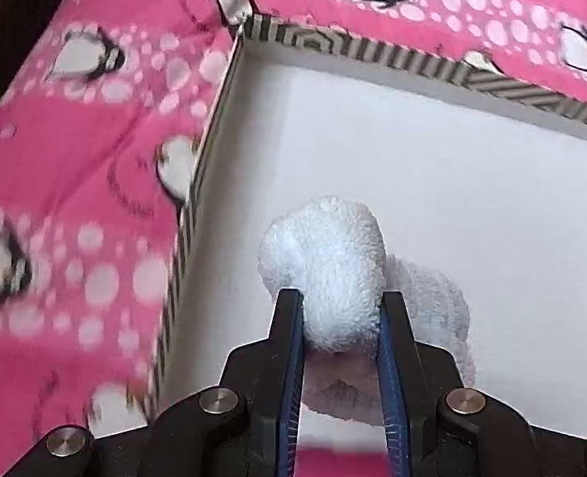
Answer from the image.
Estimate the real-world distance between the surface at (538, 415) and the surface at (40, 64). [mm] About 361 mm
Which of these is closer to the viewer: the surface at (169, 67) or the surface at (538, 415)? The surface at (538, 415)
Estimate how far from the lens the surface at (332, 394) is. [mm] About 136 mm
